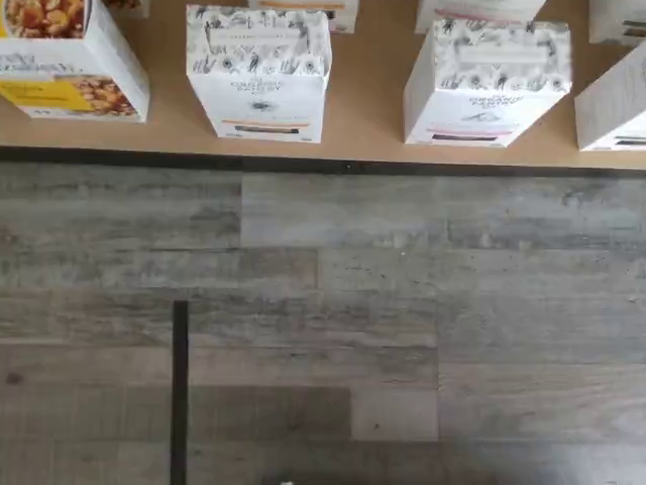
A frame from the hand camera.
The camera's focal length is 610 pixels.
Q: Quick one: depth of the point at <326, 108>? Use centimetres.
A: around 71.5 centimetres
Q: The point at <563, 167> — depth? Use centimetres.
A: around 72.1 centimetres
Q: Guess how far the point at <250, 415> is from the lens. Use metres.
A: around 0.740 metres
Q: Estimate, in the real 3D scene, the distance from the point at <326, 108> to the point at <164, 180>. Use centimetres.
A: around 22.8 centimetres
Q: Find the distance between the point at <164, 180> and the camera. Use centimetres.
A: around 77.3 centimetres
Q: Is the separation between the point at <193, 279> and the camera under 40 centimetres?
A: nope
